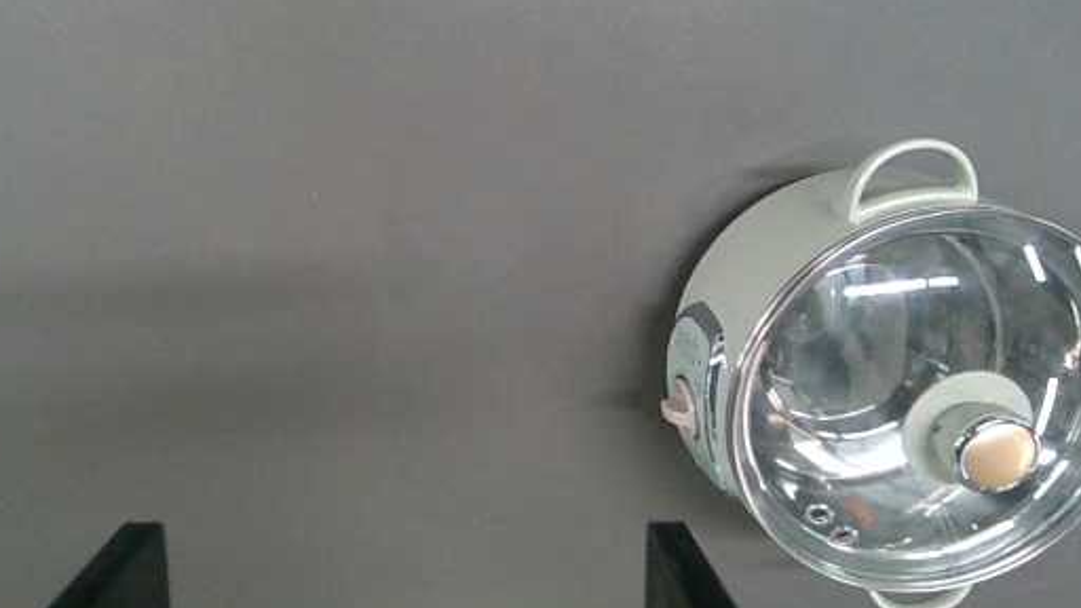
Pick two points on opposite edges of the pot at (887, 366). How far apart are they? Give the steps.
Actual size: about 23.1 cm
Edges: (777, 541), (1023, 216)
Apparent size = sqrt((1023 - 777)^2 + (541 - 216)^2) = 408 px
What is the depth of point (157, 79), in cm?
54.4
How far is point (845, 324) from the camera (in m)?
0.551
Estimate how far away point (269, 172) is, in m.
0.561
